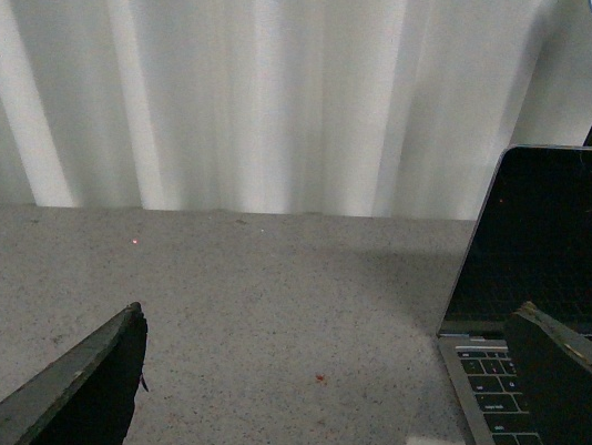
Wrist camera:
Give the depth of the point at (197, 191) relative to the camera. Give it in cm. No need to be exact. 63 cm
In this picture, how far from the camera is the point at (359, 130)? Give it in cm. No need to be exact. 57 cm
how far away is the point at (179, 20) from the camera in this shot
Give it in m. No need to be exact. 0.51 m
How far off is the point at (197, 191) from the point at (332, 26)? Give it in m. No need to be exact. 0.28 m
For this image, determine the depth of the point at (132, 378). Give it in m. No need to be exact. 0.09 m
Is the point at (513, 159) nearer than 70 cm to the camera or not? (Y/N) Y
